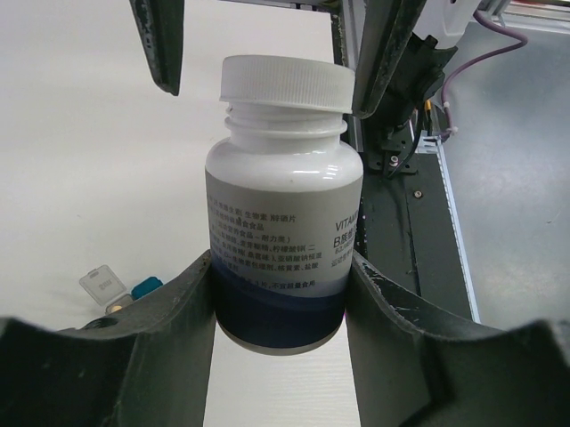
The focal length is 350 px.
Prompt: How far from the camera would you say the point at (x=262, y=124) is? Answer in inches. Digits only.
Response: 3.7

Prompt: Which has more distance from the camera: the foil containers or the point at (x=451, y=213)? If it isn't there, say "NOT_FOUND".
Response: NOT_FOUND

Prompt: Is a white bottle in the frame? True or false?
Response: True.

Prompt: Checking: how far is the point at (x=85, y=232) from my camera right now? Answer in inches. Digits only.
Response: 15.2

